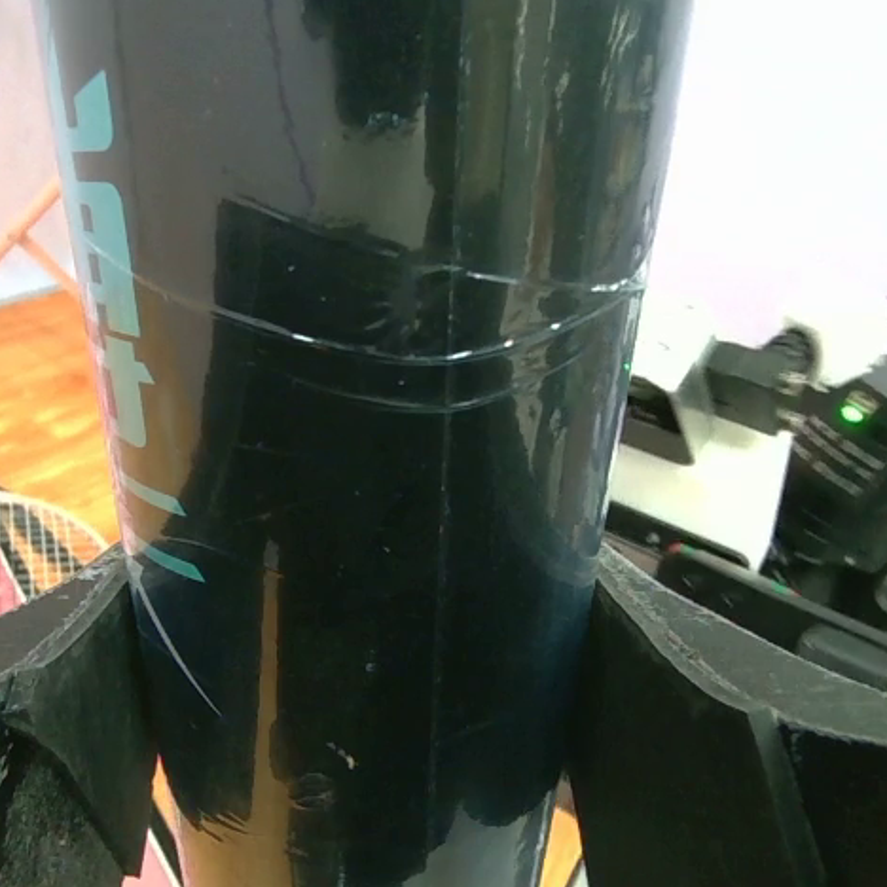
From the end effector fingertips to the tube at (364, 154) it is 9.0 cm.
